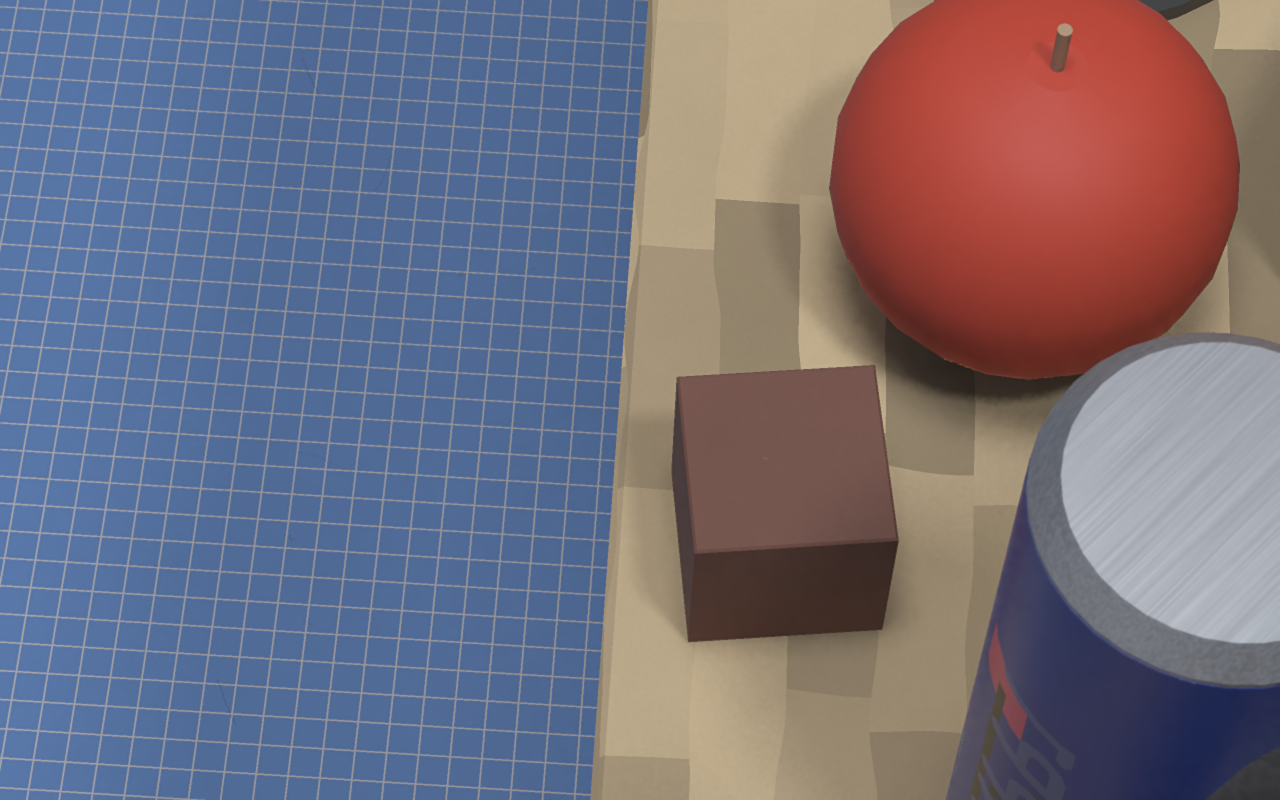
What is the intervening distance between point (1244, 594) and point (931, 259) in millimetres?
141

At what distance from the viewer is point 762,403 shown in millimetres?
558

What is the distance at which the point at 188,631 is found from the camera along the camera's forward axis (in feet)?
4.945

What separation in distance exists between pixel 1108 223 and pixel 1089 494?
124 millimetres

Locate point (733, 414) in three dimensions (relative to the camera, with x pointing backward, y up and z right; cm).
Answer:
(-55.7, -0.2, 1.6)

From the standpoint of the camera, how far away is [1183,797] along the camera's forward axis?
458 mm

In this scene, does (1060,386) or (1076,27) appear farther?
(1060,386)

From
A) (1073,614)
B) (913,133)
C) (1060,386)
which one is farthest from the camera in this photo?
(1060,386)

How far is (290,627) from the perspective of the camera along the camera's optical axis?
1.509m

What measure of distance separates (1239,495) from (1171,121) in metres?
0.134

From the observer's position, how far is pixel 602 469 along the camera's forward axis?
1.554m

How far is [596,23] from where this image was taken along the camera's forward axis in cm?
168.3

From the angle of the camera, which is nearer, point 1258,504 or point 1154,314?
point 1258,504

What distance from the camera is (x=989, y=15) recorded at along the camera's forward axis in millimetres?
564

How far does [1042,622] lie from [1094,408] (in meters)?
0.029

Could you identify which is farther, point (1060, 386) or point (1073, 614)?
point (1060, 386)

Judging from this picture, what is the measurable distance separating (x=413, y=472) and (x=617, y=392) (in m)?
0.104

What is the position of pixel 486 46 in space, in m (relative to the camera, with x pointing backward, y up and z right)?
(-1.675, 0.177, -0.077)

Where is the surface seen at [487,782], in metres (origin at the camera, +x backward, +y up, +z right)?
(-1.473, -0.169, -0.067)

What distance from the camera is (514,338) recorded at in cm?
158.9

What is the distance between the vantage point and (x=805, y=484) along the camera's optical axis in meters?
0.551

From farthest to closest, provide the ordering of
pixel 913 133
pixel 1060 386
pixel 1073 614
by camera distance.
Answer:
pixel 1060 386
pixel 913 133
pixel 1073 614

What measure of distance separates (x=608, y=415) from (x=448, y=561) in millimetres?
107
